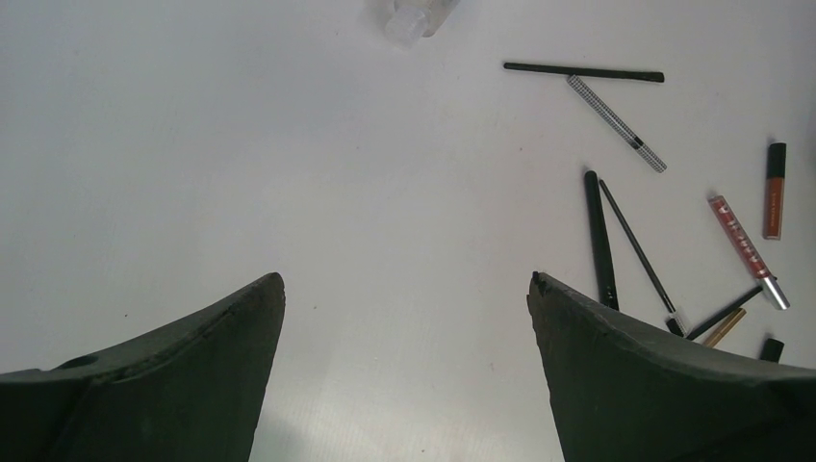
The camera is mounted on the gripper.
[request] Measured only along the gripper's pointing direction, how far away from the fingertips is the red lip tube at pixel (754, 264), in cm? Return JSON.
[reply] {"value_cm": 15.7}
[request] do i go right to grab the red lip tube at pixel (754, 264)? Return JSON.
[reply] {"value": true}
